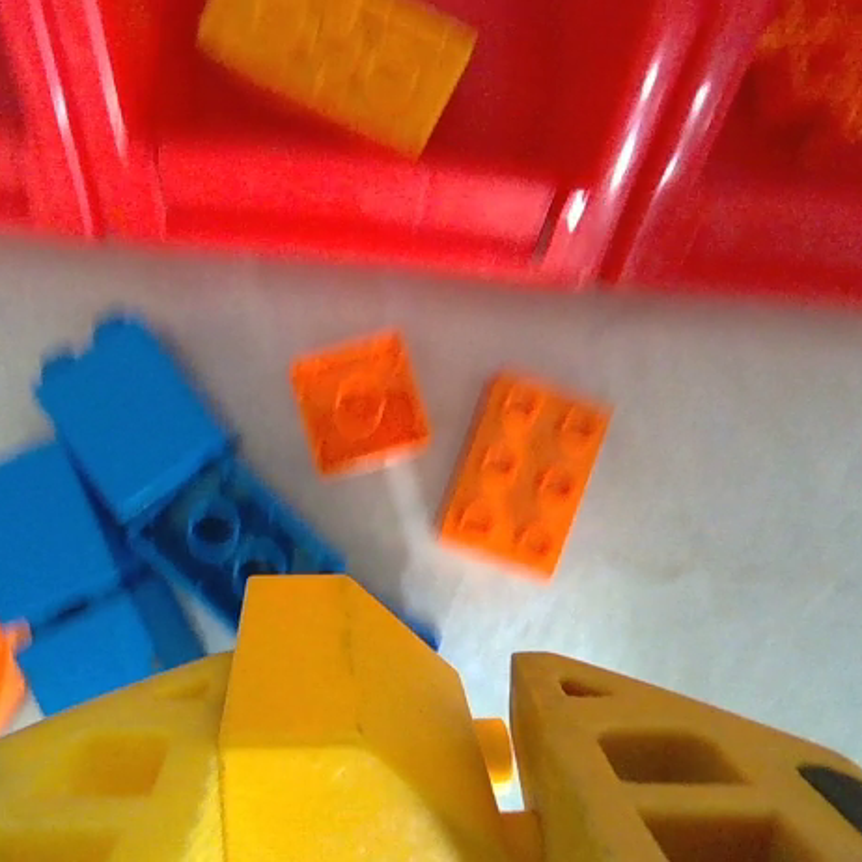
Prompt: If a wiper moved rightward across the whole photo, which would it pass later, the orange lego near (525, 469) or the yellow brick near (334, 40)?
Response: the orange lego

Prompt: If image x increased to the left instead, would the x of the yellow brick near (334, 40) minus the x of the orange lego near (525, 469) be negative or positive?
Response: positive

